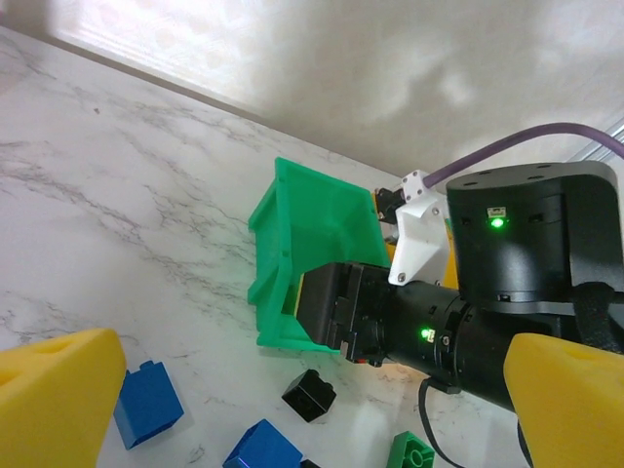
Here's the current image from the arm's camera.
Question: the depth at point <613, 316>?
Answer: About 5.9 in from the camera.

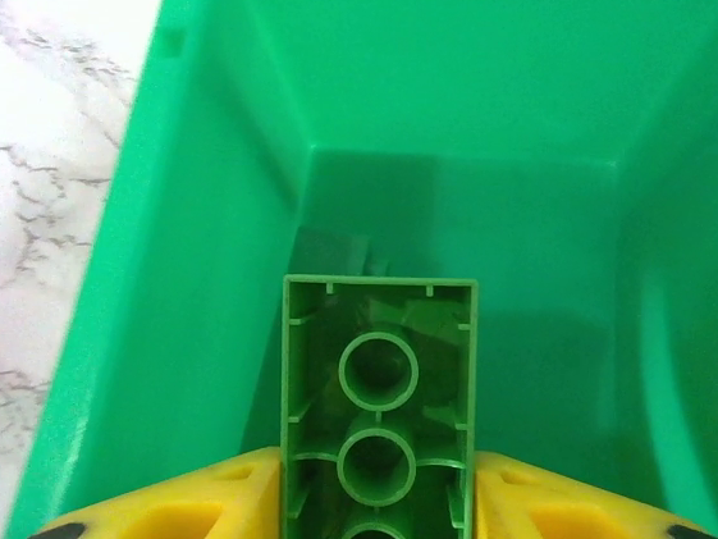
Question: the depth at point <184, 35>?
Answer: About 3.8 in from the camera.

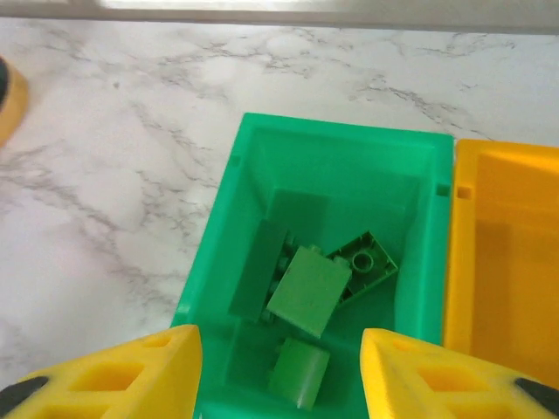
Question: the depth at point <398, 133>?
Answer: About 7.4 in from the camera.

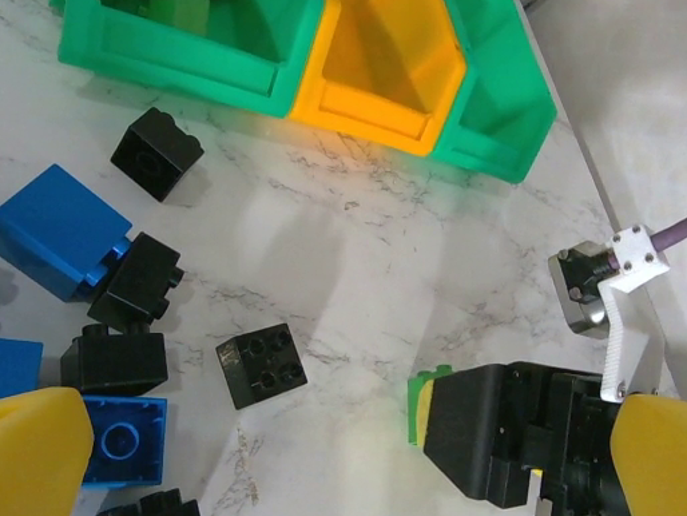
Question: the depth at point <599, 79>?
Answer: About 27.4 in from the camera.

